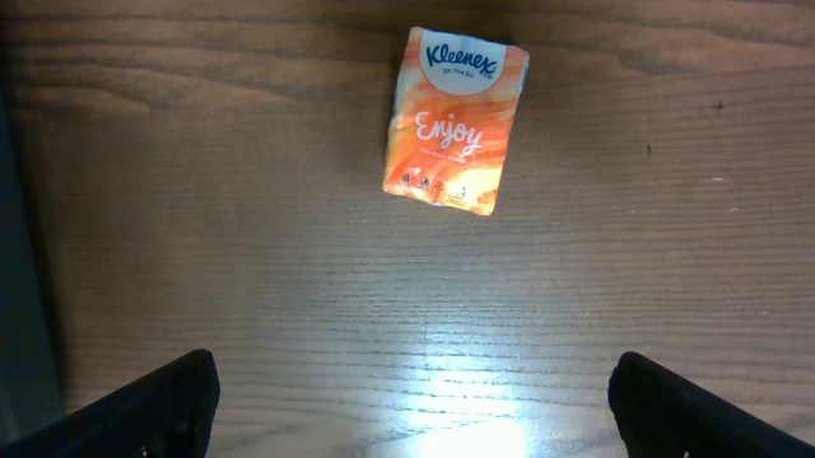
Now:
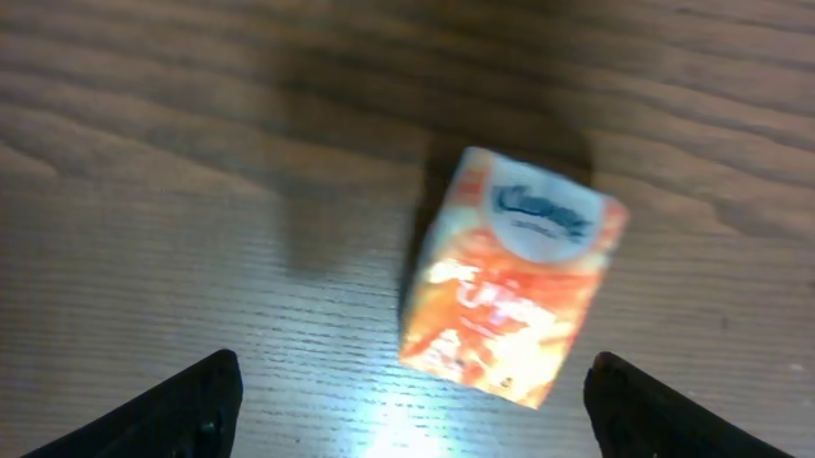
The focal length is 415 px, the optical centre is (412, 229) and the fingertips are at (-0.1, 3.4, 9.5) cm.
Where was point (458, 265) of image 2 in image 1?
[413, 112]
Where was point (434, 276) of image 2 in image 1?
[399, 123]
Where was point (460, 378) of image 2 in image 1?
[428, 195]
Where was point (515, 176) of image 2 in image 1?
[439, 39]
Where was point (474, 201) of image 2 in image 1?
[416, 63]
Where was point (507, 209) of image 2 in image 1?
[437, 62]
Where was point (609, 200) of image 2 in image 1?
[511, 47]
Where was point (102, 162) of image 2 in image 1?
[177, 96]
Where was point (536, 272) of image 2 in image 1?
[464, 103]
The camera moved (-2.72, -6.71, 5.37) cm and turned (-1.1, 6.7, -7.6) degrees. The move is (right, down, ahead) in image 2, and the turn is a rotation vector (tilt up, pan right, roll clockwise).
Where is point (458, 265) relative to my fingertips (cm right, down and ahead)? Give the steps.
In image 1: (413, 112)
Lens distortion: small
Without the rotation = (413, 112) rotated by (1.1, -6.7, 7.6) degrees = (380, 101)
Parallax in y = 101 - 265 = -164 px
Pixels from centre = 101 - 229 = -128 px
Depth = (focal length * move down - pixels from centre * move ahead) / parallax = (415 * (-6.71) - (-128) * 5.37) / (-164) = (-2784.65 - (-687.36)) / (-164) = -2097.29 / (-164) = 12.8 cm
Right of the camera = (x - centre x) * depth / focal length = (458 - 412) * 12.8 / 415 = 1.4 cm
Down from the camera = (y - centre y) * depth / focal length = (265 - 229) * 12.8 / 415 = 1.1 cm
From the fingertips = (right, down, depth) - fingertips = (1.4, 1.1, 12.8) - (-0.1, 3.4, 9.5) = (1.5, -2.3, 3.3) cm
Is that point where the fingertips would close? no
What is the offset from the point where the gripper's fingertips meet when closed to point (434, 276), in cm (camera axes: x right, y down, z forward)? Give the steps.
In image 1: (399, 123)
Lens distortion: small
Without the rotation = (399, 123) rotated by (1.1, -6.7, 7.6) degrees = (365, 109)
Parallax in y = 109 - 276 = -167 px
Pixels from centre = 109 - 229 = -120 px
Depth = (focal length * move down - pixels from centre * move ahead) / parallax = (415 * (-6.71) - (-120) * 5.37) / (-167) = (-2784.65 - (-644.4)) / (-167) = -2140.25 / (-167) = 12.8 cm
Right of the camera = (x - centre x) * depth / focal length = (434 - 412) * 12.8 / 415 = 0.7 cm
Down from the camera = (y - centre y) * depth / focal length = (276 - 229) * 12.8 / 415 = 1.4 cm
From the fingertips = (right, down, depth) - fingertips = (0.7, 1.4, 12.8) - (-0.1, 3.4, 9.5) = (0.8, -2.0, 3.3) cm
Is that point where the fingertips would close? no
